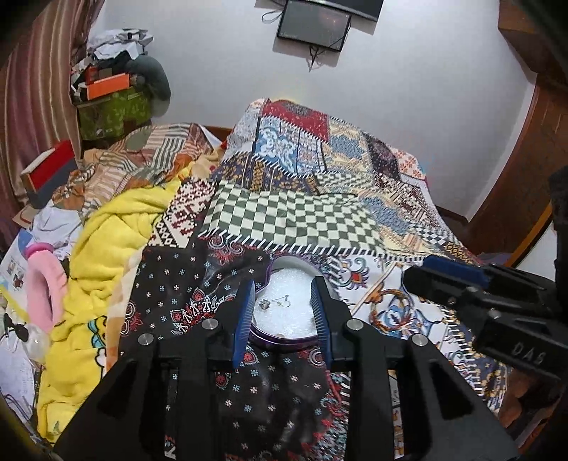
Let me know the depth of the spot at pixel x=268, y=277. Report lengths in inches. 8.2
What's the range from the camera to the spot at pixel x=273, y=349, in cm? 18.1
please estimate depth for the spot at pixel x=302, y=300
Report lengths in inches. 8.4
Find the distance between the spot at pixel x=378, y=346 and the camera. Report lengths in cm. 6.4
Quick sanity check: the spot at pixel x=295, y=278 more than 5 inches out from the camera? Yes
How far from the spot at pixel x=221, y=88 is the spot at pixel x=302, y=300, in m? 1.483
